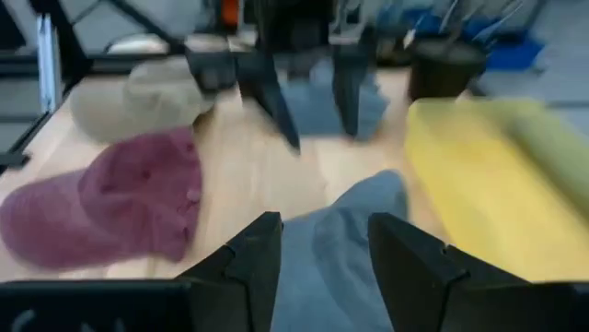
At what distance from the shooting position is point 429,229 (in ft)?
1.110

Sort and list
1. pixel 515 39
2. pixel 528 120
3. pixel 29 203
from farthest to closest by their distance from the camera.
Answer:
pixel 515 39 > pixel 528 120 > pixel 29 203

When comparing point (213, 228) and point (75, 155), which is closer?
point (213, 228)

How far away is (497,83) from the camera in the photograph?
228.1cm

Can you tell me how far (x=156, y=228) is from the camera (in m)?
0.291

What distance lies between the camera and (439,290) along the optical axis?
0.062m

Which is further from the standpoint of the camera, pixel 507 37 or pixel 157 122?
pixel 507 37

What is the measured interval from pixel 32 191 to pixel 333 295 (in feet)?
1.084

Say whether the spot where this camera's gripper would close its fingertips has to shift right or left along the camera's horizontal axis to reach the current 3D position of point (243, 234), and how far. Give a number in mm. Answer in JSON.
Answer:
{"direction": "left", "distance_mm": 25}

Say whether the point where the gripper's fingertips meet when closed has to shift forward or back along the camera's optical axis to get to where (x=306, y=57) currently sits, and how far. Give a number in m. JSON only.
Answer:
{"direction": "forward", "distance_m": 0.144}

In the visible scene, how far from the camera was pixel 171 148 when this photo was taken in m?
0.382

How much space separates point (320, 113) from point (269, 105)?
224 millimetres

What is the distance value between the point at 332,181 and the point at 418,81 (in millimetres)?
235

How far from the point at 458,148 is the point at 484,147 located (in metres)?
0.041

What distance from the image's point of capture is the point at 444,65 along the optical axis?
0.437 m

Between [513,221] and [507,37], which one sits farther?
[507,37]

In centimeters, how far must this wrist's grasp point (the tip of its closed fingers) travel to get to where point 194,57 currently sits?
17.7

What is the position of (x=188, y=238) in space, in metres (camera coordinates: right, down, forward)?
(-0.114, 0.073, 0.314)

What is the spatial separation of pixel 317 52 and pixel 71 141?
404 mm

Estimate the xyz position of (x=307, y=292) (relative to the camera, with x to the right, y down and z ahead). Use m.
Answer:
(0.010, 0.114, 0.273)

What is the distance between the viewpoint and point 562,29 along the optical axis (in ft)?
9.816

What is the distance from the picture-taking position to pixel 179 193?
363mm

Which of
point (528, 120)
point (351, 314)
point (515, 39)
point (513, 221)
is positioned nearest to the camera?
point (351, 314)

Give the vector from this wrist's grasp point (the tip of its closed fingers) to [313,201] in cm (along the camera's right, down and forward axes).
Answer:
(1.0, 2.2, 25.8)

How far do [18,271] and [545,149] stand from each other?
63.2 centimetres

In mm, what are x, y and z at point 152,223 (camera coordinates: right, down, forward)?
(-141, 54, 290)

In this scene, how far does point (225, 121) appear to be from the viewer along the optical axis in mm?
479
